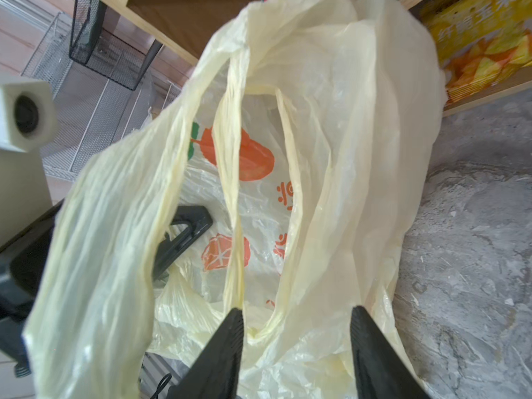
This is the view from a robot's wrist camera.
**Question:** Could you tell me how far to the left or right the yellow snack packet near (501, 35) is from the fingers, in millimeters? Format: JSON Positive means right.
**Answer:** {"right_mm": 215}

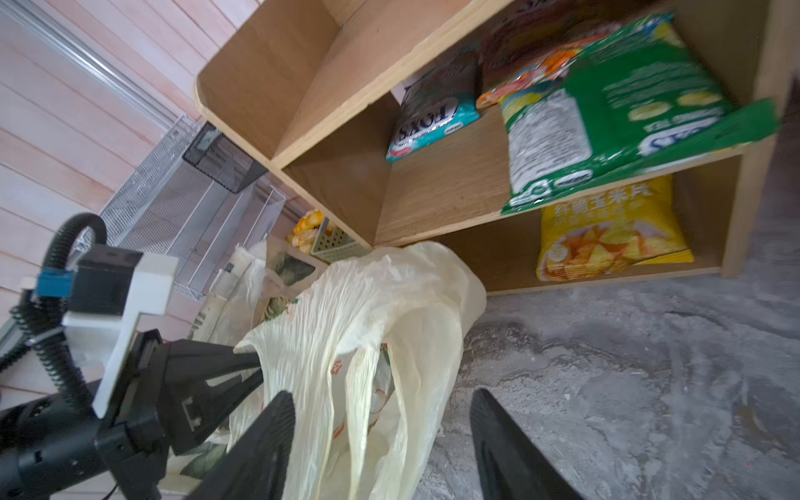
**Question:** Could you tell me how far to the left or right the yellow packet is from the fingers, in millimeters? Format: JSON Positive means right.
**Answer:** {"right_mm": 253}

